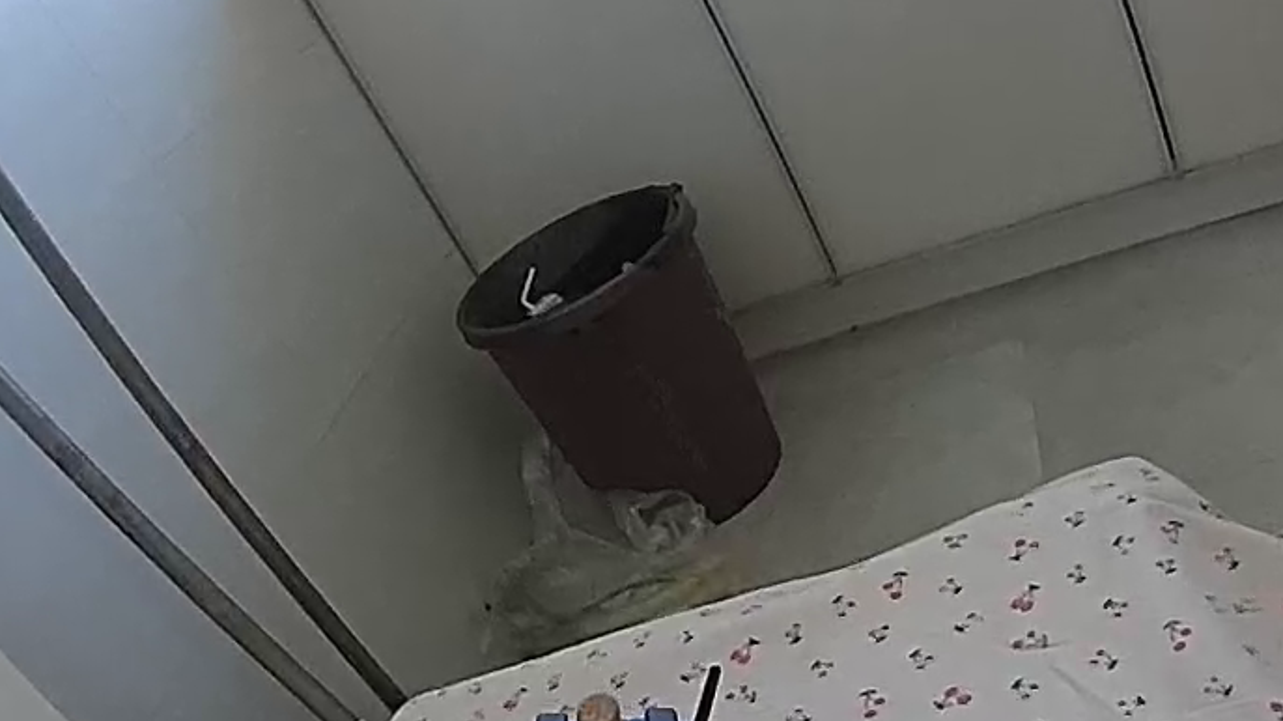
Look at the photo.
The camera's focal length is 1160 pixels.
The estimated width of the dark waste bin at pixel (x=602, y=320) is 8.4 inches.
